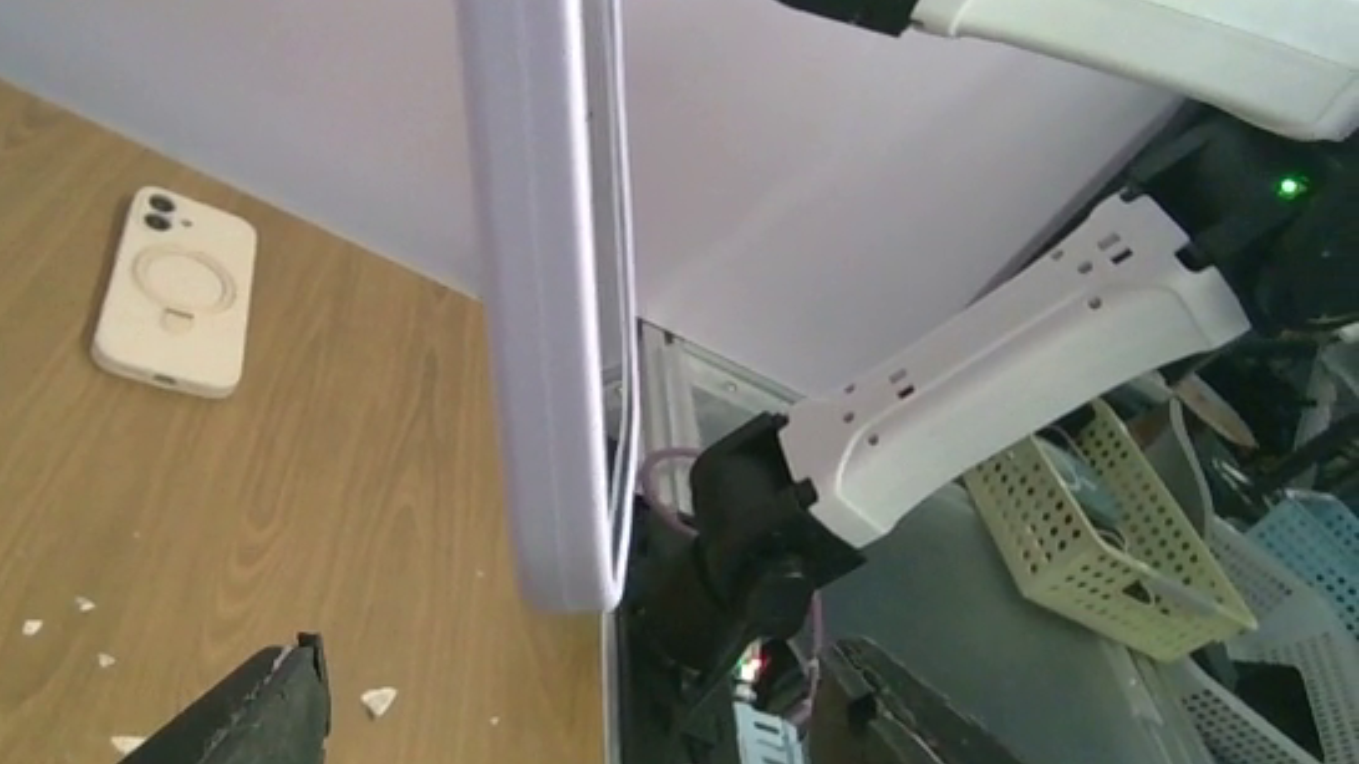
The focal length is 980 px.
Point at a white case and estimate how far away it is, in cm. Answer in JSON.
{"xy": [172, 317], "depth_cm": 53.0}
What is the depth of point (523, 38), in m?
0.093
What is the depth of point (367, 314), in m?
0.637
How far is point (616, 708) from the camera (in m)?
0.516
